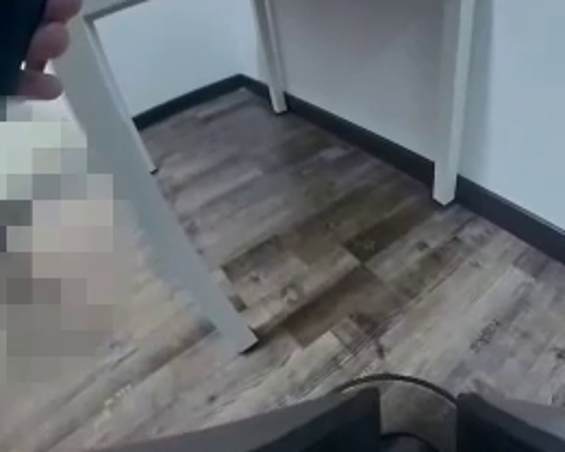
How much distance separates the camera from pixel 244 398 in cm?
73.9

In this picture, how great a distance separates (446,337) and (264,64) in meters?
1.74

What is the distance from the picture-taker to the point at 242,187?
134.8 cm

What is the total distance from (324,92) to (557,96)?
1039 millimetres

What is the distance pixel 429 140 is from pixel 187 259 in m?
0.80

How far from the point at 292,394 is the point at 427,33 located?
98.9 centimetres

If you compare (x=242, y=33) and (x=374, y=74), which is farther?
(x=242, y=33)

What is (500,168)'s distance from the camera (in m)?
0.76

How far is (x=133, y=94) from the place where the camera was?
6.470 ft

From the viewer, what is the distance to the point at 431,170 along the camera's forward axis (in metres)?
1.03

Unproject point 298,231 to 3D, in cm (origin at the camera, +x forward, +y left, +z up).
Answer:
(108.5, -5.1, -1.8)

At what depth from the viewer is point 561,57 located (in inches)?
18.37

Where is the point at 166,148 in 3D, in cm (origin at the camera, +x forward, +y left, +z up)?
(180.5, 62.1, 39.5)

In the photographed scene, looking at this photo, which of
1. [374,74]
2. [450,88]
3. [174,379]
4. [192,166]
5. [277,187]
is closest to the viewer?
[450,88]

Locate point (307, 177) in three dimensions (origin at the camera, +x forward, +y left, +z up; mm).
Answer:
(1293, -91, 189)

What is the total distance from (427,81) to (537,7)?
407mm

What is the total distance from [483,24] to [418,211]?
595 millimetres

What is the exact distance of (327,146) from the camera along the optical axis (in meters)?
1.43

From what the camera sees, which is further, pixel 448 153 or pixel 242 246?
pixel 242 246

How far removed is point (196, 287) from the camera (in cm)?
66.6

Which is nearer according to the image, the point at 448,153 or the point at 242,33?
the point at 448,153

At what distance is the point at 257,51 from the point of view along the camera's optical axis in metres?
1.86

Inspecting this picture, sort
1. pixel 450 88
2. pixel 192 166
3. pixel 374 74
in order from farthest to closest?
1. pixel 192 166
2. pixel 374 74
3. pixel 450 88
